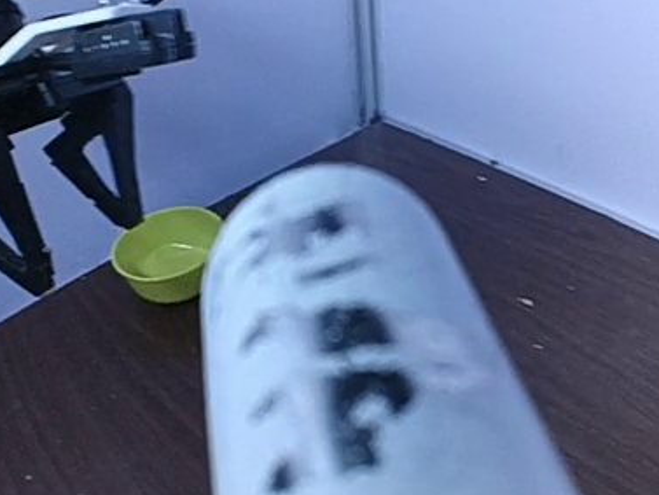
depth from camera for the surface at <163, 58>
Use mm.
236 mm.

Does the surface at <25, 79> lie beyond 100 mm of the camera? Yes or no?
Yes.

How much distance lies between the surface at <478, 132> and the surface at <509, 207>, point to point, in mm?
143 mm.

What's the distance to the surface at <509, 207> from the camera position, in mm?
632 mm.

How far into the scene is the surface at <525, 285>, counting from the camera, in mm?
531 mm.

